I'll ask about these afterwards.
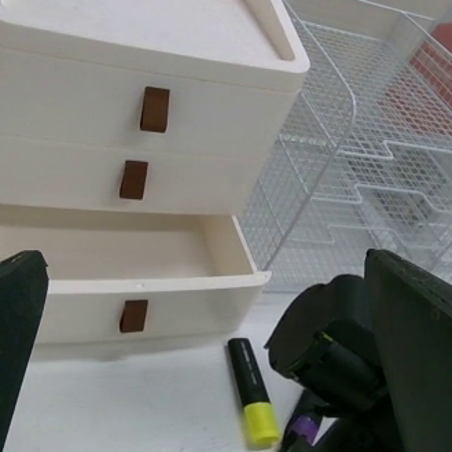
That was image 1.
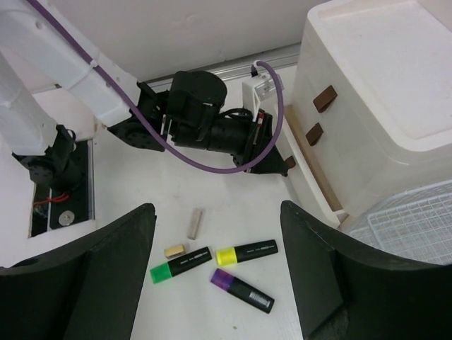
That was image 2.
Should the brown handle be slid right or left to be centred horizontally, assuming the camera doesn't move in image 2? left
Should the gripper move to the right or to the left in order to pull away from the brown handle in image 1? right
